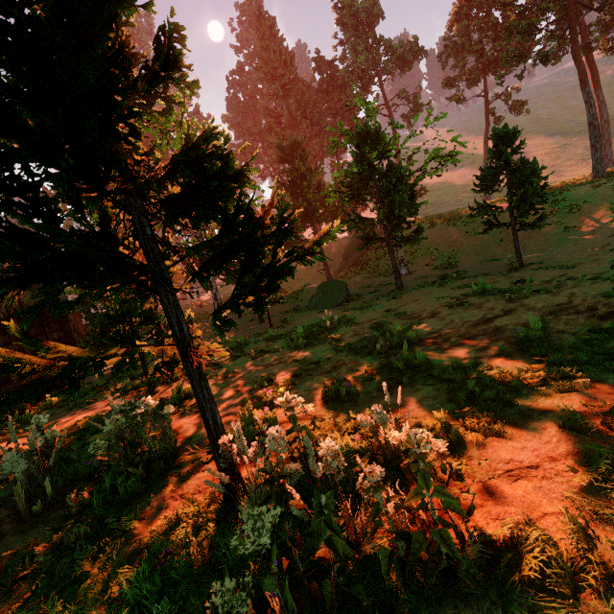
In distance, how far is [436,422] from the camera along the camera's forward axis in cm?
408

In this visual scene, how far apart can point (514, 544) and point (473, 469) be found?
0.82m

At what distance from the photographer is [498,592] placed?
198 centimetres

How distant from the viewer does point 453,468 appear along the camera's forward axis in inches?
125

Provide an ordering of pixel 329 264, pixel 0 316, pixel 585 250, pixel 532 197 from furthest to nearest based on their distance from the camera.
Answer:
pixel 329 264 > pixel 585 250 > pixel 532 197 > pixel 0 316

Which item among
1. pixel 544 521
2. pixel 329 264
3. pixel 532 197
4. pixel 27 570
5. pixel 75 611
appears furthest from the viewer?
pixel 329 264

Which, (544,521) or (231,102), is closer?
(544,521)

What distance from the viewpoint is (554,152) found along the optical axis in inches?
1770

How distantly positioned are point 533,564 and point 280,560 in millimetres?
1660

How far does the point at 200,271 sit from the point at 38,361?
1615 mm

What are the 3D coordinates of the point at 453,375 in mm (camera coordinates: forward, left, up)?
(5070, -2416, -1133)

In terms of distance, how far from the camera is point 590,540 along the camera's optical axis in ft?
7.06

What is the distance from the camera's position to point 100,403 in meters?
8.98

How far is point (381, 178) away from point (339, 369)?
1274cm

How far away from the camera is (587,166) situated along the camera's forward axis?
1491 inches

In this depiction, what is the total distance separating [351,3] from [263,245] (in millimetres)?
49569

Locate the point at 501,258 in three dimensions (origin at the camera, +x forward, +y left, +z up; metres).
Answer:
(18.58, -11.76, 2.93)

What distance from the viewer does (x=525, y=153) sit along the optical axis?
4866cm

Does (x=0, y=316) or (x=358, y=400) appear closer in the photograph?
(x=358, y=400)

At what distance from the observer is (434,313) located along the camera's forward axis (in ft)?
32.3

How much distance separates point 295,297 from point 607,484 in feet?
64.3

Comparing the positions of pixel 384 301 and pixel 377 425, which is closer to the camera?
pixel 377 425

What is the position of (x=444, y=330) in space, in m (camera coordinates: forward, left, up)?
(7.88, -3.53, -0.60)
